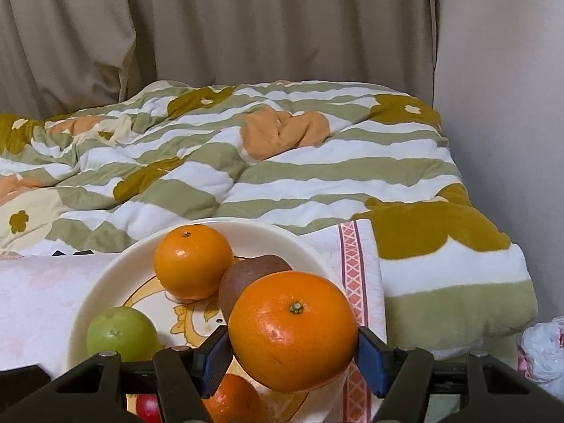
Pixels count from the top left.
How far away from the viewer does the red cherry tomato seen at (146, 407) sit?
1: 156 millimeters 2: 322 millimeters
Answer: 1: 156 millimeters
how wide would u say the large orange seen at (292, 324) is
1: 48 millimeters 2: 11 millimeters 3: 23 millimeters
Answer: 1: 48 millimeters
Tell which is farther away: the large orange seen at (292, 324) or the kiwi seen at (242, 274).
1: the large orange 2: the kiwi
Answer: 2: the kiwi
